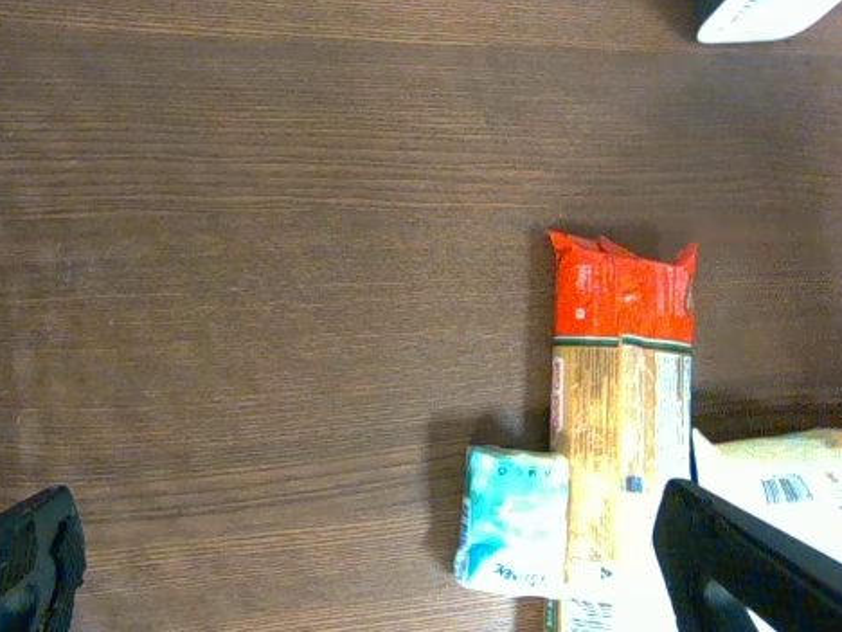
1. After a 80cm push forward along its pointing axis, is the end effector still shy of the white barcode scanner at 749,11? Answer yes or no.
no
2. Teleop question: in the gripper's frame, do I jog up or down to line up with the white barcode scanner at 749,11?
up
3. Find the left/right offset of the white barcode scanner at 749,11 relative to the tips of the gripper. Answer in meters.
right: 0.241m
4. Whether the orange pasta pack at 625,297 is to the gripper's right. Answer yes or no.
yes
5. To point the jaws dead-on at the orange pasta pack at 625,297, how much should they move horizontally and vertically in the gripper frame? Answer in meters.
right: 0.144m; down: 0.069m
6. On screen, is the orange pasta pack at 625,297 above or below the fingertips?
above
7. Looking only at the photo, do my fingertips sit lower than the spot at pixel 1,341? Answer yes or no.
yes
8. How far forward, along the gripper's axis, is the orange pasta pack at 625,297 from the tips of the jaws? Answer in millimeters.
232mm
